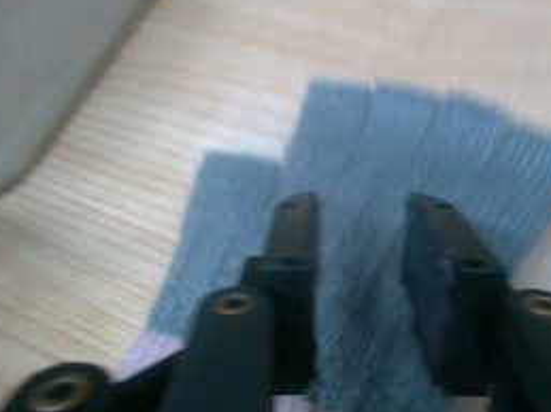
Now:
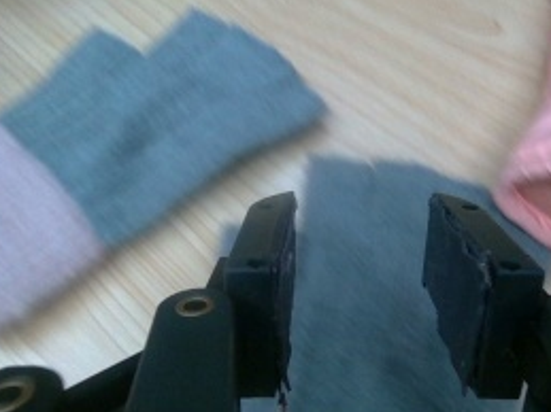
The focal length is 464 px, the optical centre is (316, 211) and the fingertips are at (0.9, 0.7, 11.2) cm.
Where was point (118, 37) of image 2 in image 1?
[244, 153]
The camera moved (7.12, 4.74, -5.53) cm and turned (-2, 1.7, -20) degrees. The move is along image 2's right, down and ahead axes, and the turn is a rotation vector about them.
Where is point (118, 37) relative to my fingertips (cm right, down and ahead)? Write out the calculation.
In image 1: (244, 153)
Lens distortion: small
With the camera's turn undone = (244, 153) rotated by (2, -1.7, 20) degrees = (257, 113)
Shift in x = 257 - 118 = 139 px
Pixels from centre = 257 - 316 = -59 px
Depth = (focal length × move right - pixels from centre × move ahead) / shift = (464 × 7.12 - (-59) × (-5.53)) / 139 = (3303.68 - 326.27) / 139 = 2977.41 / 139 = 21.4 cm
Right of the camera = (x - centre x) × depth / focal length = (118 - 316) × 21.4 / 464 = -9.1 cm
Down from the camera = (y - centre y) × depth / focal length = (37 - 211) × 21.4 / 464 = -8.0 cm
From the fingertips = (right, down, depth) - fingertips = (-9.1, -8.0, 21.4) - (0.9, 0.7, 11.2) = (-10.0, -8.7, 10.2) cm
Between the fingers? no
